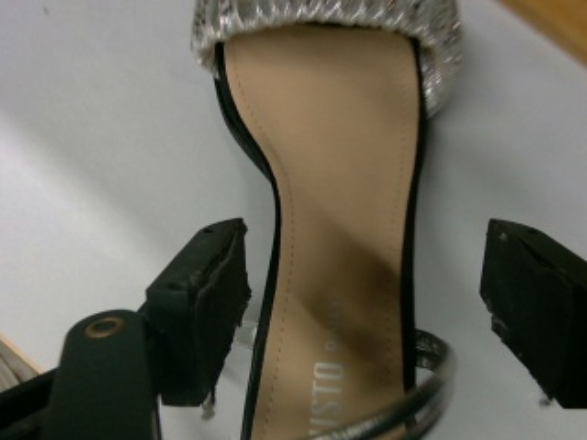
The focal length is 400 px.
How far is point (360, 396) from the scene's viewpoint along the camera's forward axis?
0.118 meters

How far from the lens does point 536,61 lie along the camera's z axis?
157 millimetres

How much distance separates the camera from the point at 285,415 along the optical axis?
0.120 m

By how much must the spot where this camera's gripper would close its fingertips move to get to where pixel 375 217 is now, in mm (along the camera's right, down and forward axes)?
(9, -9, 23)

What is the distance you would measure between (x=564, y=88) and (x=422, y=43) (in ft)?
0.219

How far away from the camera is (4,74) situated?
191 millimetres

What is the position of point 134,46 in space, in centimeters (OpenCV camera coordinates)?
(-7.0, -7.7, 18.2)

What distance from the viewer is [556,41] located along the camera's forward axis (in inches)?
6.07

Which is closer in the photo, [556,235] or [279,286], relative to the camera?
[279,286]

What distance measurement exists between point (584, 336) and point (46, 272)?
196mm

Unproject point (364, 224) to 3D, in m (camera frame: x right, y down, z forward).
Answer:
(0.024, 0.002, 0.134)

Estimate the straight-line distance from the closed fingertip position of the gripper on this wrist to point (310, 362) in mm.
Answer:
39

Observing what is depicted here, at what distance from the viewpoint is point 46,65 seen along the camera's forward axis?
188mm

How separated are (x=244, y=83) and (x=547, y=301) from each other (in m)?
0.125

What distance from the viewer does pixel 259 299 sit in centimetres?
17.1

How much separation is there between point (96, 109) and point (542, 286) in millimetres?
185

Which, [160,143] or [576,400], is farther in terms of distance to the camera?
[160,143]

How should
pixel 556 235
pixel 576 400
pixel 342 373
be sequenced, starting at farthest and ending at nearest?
pixel 556 235 → pixel 342 373 → pixel 576 400

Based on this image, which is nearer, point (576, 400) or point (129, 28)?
point (576, 400)

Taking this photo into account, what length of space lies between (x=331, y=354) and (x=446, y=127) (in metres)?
0.104

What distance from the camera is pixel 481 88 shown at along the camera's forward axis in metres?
0.160

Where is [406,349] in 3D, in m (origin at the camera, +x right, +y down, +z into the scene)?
(0.035, 0.040, 0.121)

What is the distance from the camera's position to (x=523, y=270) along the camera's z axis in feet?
0.266

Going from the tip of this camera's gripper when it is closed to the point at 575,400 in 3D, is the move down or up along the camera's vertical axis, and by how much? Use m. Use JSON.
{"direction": "down", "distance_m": 0.025}

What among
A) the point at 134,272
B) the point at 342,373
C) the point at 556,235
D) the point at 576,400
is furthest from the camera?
the point at 134,272

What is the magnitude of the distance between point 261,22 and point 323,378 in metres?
0.121

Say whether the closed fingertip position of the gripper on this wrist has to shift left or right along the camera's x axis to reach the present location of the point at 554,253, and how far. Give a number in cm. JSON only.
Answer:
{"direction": "right", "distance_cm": 3.4}
